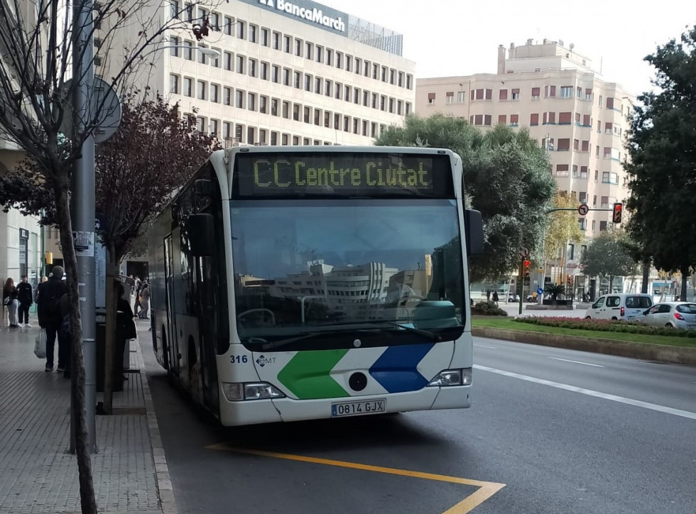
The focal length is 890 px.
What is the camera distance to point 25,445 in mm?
8789

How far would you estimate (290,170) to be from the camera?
8945mm

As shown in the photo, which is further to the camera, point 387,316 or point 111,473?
point 387,316

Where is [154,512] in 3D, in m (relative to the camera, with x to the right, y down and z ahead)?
(-1.36, 1.79, 6.24)

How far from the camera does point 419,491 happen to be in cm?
706

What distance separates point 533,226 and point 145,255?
113ft

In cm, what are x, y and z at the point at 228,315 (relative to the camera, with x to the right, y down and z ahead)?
(-114, 56, 850)

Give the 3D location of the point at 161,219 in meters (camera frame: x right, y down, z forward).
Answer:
(-3.14, -0.63, 14.98)

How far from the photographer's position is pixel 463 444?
908cm

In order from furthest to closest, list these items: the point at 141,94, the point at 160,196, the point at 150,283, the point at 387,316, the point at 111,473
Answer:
the point at 141,94
the point at 160,196
the point at 150,283
the point at 387,316
the point at 111,473

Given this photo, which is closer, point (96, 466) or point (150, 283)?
point (96, 466)

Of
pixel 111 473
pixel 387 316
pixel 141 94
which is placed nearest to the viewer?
pixel 111 473

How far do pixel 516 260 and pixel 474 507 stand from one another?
4236 centimetres

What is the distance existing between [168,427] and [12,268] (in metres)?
22.7

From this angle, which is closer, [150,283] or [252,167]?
[252,167]

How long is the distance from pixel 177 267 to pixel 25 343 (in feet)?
44.0

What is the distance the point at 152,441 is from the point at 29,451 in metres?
1.16

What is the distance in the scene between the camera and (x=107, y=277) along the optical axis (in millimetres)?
11641

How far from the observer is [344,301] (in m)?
8.77

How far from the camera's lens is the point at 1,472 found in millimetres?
7457

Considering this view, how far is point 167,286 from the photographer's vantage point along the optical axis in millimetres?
14320

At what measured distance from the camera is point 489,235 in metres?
47.4

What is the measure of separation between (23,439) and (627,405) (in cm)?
756
